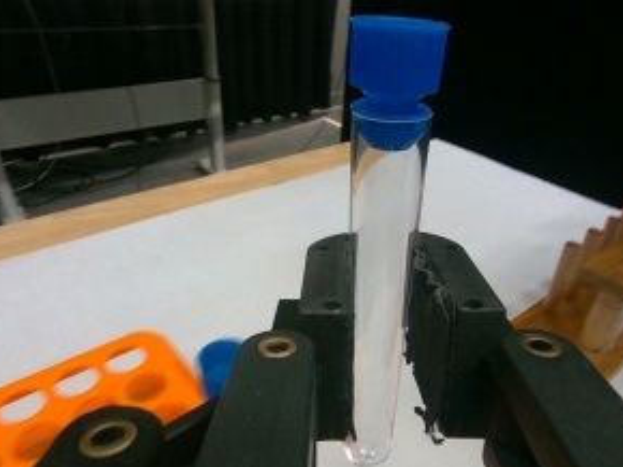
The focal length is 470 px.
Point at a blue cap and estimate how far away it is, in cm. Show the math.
Position in the image: (218, 354)
Opposite edges: (204, 388), (224, 338)
Apparent size = sqrt((224 - 204)^2 + (388 - 338)^2) = 54 px
Physical size: about 1.6 cm
Depth = focal length * physical size / apparent size = 470 * 1.6 / 54 = 13.9 cm
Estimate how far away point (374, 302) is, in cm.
8.5
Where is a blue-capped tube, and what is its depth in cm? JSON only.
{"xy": [396, 44], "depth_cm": 6.1}
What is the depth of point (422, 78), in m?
0.064
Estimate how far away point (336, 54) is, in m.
2.626
